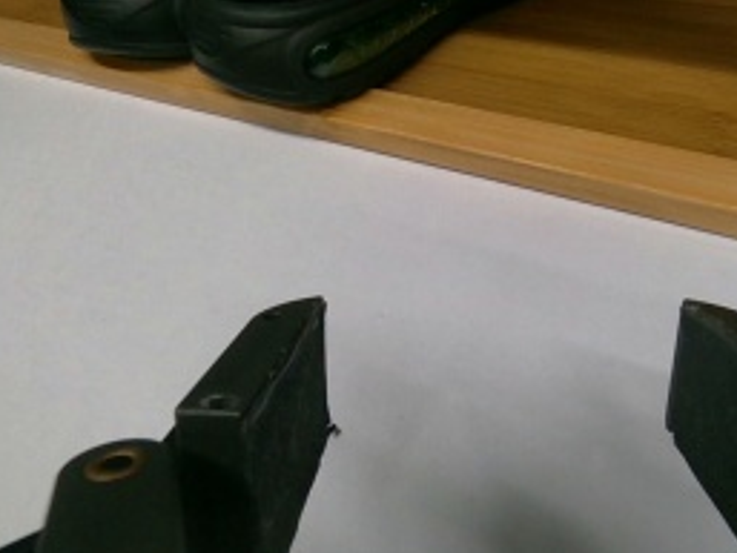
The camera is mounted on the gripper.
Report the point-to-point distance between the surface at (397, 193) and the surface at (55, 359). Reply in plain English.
It's about 11cm.
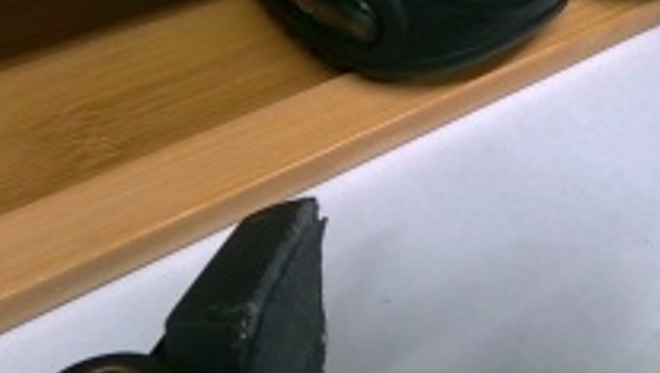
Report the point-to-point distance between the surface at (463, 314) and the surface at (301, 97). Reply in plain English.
It's about 6cm.
